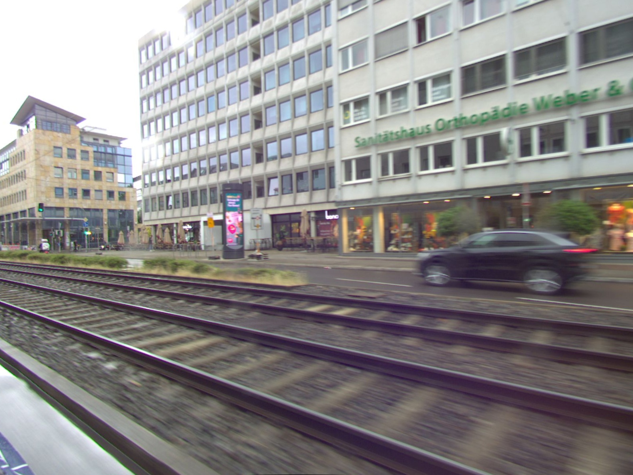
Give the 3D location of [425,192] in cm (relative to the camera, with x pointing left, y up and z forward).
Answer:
(-556, 223, 2045)

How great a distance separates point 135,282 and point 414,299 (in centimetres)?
1011

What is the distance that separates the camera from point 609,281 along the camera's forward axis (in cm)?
863

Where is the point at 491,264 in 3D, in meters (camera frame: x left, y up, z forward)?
(-4.47, -0.66, 10.29)

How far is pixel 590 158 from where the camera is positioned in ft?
53.0

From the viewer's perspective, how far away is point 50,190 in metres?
63.4

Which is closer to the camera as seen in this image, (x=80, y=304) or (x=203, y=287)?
(x=80, y=304)

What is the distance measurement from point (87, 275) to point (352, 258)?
13.7 m

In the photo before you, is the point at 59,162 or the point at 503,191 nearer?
the point at 503,191

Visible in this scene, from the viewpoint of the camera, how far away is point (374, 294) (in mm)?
9407

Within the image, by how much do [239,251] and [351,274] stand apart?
10.8 m

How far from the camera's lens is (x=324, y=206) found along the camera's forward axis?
110 ft

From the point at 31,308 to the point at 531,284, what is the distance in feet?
39.3

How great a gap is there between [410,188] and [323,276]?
27.4ft

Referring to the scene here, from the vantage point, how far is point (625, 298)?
9171 millimetres

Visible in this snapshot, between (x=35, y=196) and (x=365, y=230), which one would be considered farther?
(x=35, y=196)

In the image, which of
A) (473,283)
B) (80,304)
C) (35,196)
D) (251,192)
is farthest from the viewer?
(35,196)

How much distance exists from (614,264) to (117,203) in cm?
7707

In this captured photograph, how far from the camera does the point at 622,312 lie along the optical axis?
7465 millimetres

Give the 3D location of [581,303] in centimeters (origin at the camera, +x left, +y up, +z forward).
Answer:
(-575, -138, 884)

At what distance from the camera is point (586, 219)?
15131 millimetres

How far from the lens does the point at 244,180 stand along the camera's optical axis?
39975 millimetres

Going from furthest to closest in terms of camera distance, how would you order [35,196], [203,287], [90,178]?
[90,178] > [35,196] > [203,287]
